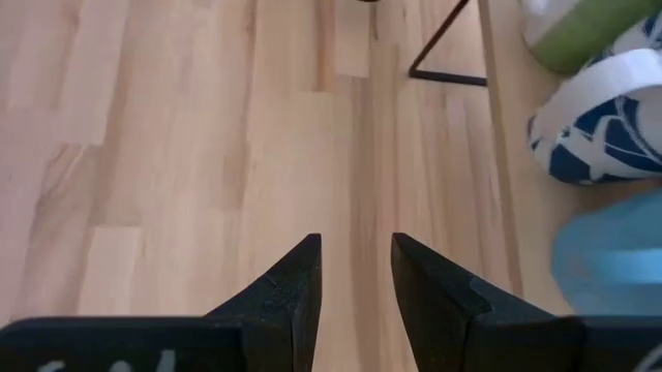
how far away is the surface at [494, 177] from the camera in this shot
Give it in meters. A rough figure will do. 0.39 m
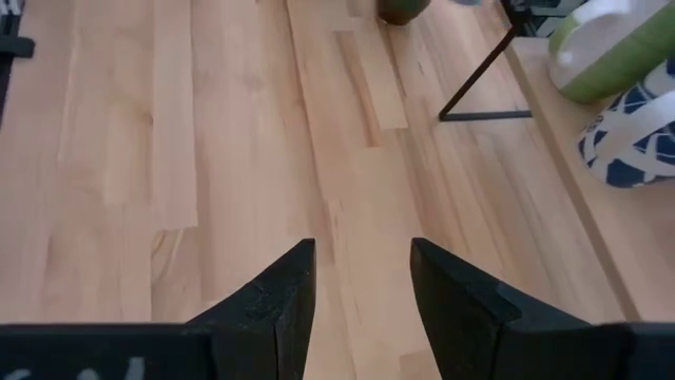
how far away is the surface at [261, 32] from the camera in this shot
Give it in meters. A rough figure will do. 0.48 m
